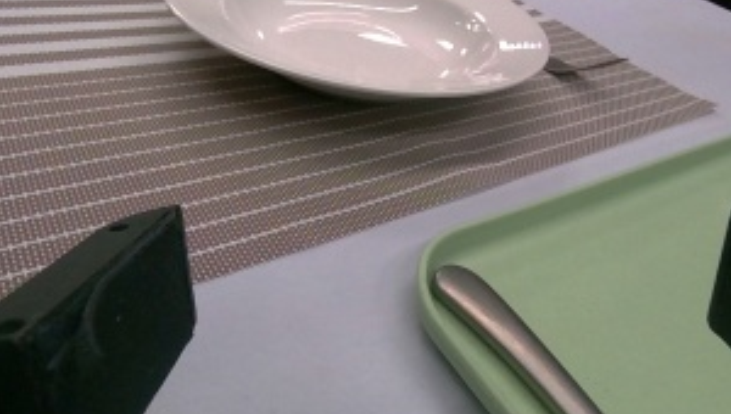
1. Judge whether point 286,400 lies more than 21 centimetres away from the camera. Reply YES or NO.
NO.
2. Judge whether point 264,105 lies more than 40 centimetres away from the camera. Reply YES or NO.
NO.
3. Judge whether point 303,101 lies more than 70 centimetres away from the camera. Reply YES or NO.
NO.
